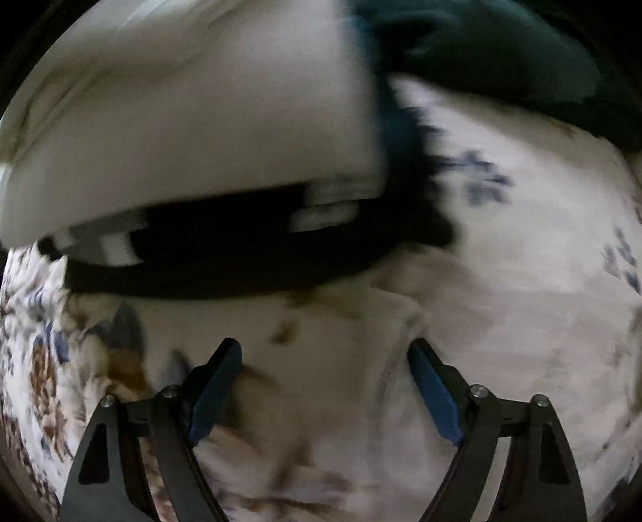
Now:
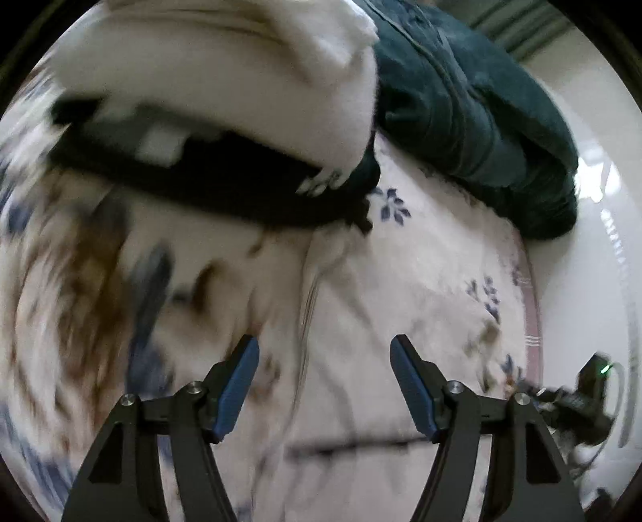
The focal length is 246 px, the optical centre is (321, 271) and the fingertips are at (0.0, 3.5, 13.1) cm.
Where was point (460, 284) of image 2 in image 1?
[596, 260]
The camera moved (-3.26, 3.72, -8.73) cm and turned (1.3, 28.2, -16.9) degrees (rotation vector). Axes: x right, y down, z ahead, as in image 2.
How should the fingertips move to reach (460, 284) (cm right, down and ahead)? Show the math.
Same point in image 1: (596, 260)
Lens distortion: too large to triangulate
Estimated depth ≈ 28.2 cm
Right of the camera ≈ 18.0 cm
Down from the camera ≈ 1.6 cm
Offset = (right, down, depth) - fingertips = (18.0, 1.6, 28.2) - (0.0, 3.5, 13.1) = (18.0, -1.9, 15.1) cm
If I closed now, would that point be between the fingertips? no
